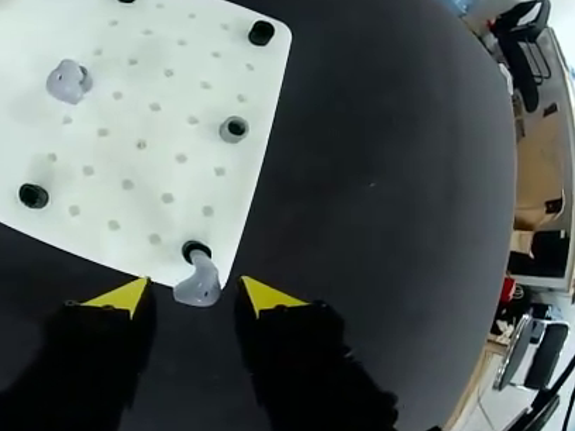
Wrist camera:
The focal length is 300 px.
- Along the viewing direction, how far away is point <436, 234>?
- Point <436, 234> sits about 222 millimeters away.
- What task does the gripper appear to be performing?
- Handling a small grey piece
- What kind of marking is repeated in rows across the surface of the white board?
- Dots
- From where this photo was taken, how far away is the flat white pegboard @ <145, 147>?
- Close to 124 millimeters.
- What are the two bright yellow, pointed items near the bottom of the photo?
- They are the tips of the gripper's fingers.
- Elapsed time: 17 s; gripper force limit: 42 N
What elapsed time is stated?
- 17 seconds
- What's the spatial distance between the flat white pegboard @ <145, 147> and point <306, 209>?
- 91 millimeters
